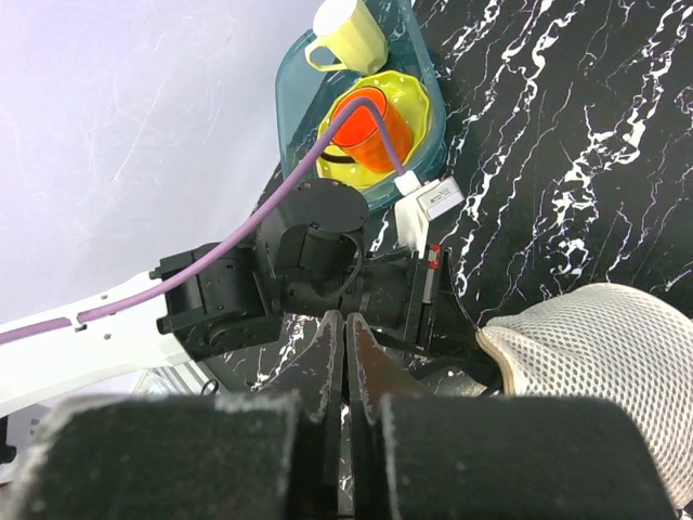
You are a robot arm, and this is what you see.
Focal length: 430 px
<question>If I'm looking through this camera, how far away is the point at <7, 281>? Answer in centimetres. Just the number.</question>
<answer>62.1</answer>
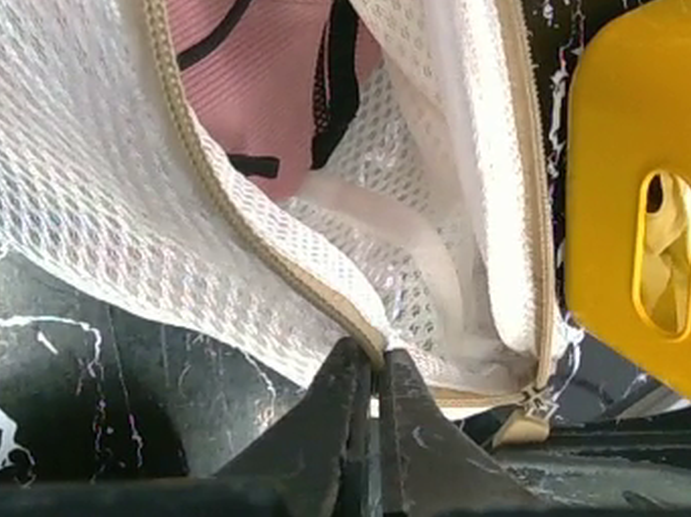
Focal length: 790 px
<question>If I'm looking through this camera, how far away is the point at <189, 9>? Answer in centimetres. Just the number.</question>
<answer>25.7</answer>
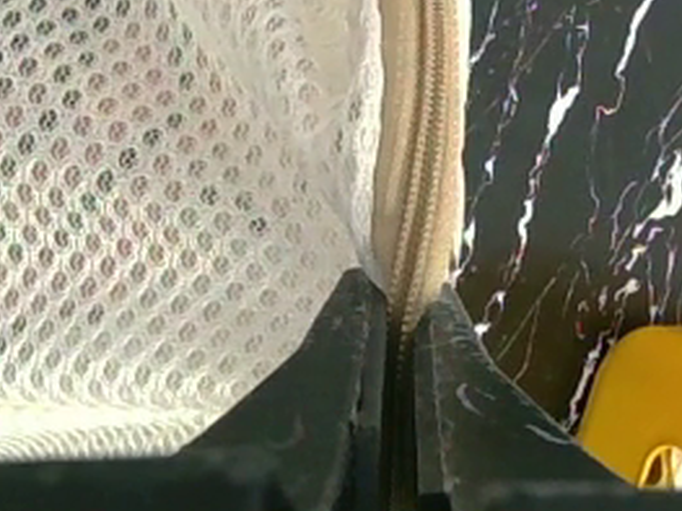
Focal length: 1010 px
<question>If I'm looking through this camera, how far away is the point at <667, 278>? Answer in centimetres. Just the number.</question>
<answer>60.1</answer>
